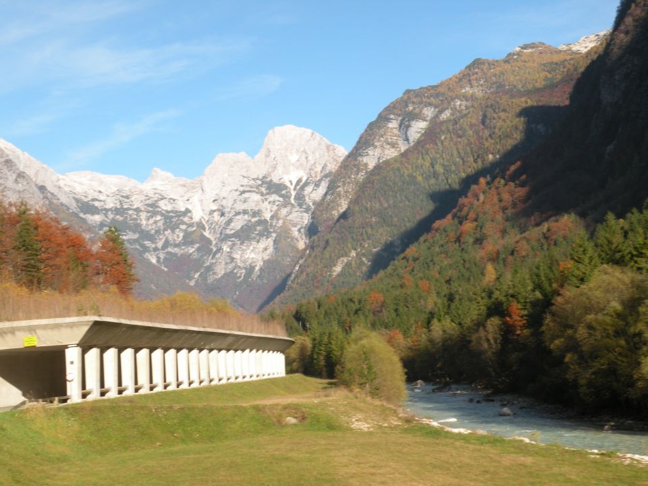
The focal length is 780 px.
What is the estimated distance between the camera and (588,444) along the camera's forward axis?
143 feet

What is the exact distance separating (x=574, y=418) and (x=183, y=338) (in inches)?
1376

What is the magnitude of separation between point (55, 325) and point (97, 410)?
42.2ft

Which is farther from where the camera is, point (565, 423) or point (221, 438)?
point (565, 423)

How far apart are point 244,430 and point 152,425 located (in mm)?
4784

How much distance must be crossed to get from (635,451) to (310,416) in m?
16.8

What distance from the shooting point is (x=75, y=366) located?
1938 inches

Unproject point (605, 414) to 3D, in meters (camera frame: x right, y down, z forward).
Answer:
(21.67, 13.21, 59.91)

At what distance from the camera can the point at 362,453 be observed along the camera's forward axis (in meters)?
31.4

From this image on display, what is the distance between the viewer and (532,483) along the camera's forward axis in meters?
25.6

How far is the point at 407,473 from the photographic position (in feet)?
89.5

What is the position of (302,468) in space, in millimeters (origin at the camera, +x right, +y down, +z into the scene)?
(-783, 8061, 27812)

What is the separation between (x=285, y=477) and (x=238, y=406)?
18.1 meters

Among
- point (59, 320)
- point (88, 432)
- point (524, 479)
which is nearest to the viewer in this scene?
point (524, 479)

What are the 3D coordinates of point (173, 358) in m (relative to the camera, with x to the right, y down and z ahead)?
(-13.72, 10.53, 70.88)

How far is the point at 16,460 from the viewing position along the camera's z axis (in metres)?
28.0

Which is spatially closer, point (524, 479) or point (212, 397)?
point (524, 479)

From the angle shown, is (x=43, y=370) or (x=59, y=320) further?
(x=43, y=370)

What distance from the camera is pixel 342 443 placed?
113ft

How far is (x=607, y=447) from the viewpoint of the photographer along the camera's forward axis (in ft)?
137

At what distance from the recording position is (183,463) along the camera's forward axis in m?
29.3

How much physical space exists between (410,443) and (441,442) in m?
1.64

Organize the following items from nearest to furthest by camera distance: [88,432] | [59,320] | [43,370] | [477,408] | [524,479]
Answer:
[524,479]
[88,432]
[59,320]
[43,370]
[477,408]
